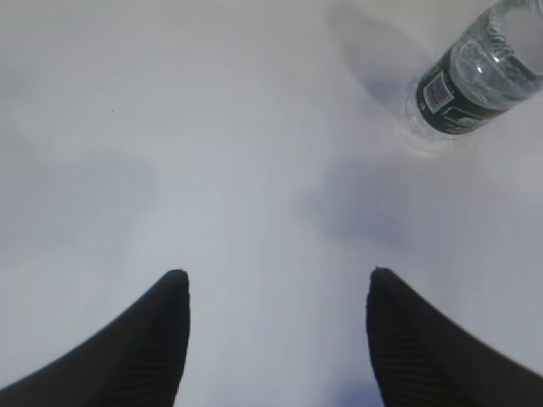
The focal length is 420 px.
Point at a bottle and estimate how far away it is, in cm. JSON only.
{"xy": [489, 72], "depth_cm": 24.0}
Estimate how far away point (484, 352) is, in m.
0.078
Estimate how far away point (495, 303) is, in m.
0.325
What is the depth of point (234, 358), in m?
0.302
